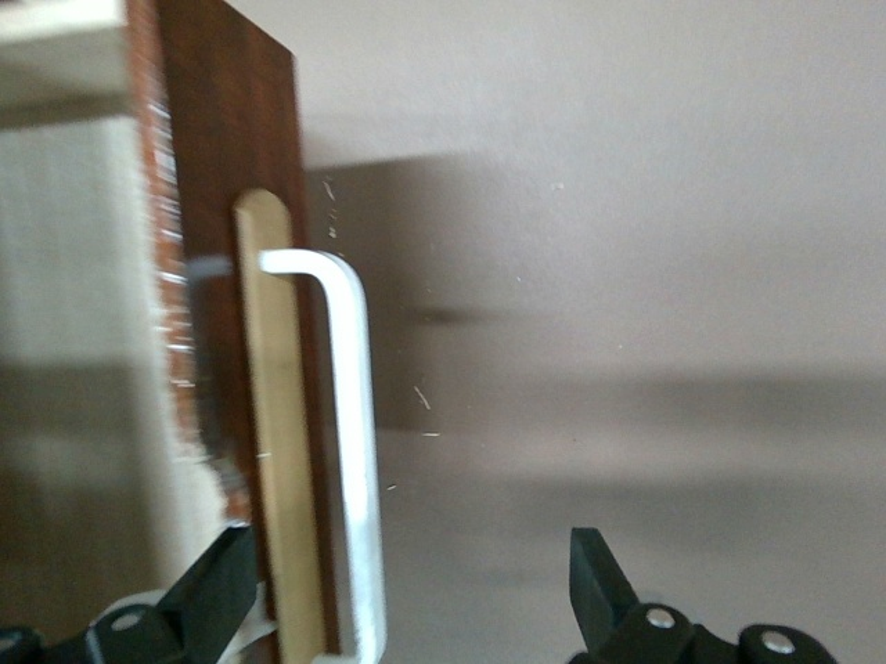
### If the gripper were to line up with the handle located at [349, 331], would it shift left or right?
left

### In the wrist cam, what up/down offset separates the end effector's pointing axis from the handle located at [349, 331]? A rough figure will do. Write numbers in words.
six centimetres up

